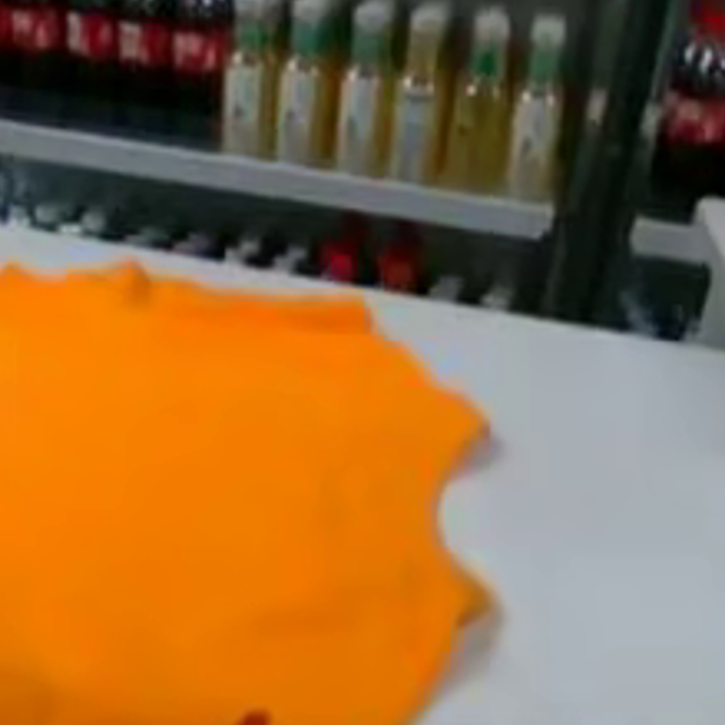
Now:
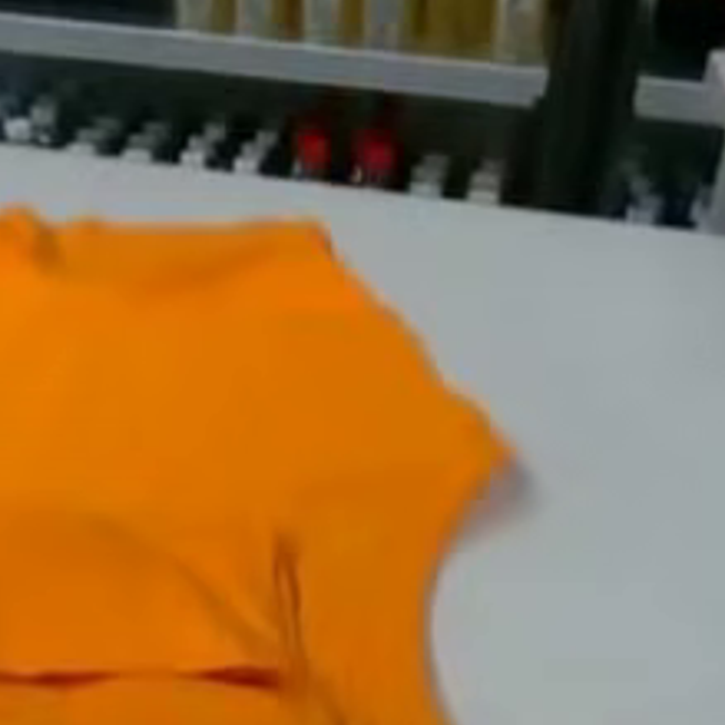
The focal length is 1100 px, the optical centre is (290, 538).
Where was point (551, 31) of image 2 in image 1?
[558, 175]
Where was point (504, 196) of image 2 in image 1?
[515, 309]
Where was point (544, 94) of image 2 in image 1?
[550, 229]
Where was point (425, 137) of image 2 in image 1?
[442, 260]
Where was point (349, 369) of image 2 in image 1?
[374, 423]
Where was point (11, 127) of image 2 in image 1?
[65, 230]
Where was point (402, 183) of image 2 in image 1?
[423, 293]
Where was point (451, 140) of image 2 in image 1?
[466, 264]
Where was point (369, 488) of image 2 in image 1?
[388, 507]
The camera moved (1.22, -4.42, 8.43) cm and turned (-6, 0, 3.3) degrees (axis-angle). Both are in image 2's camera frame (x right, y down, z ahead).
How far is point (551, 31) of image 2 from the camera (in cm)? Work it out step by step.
Same point in image 1: (558, 175)
Lens distortion: small
Without the rotation = (558, 175) rotated by (6, 0, -3.3) degrees = (544, 26)
Parallax in x = 544 - 551 = -7 px, too small to triangulate
Estimated depth ≈ 116.3 cm
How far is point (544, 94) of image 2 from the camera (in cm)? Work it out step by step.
Same point in image 1: (550, 229)
Lens distortion: small
Without the rotation = (550, 229) rotated by (6, 0, -3.3) degrees = (537, 85)
Parallax in y = 85 - 94 = -9 px, too small to triangulate
Estimated depth ≈ 118.1 cm
